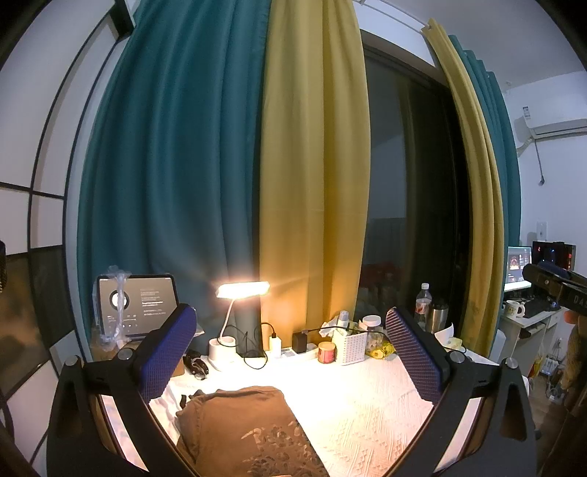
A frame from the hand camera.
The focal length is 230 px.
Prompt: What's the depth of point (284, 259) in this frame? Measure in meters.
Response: 0.675

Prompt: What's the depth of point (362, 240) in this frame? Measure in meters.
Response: 0.696

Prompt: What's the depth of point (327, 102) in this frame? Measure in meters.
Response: 0.678

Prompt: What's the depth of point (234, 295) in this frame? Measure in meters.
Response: 0.538

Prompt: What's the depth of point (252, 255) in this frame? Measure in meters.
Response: 0.667

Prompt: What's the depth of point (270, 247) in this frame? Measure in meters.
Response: 0.664

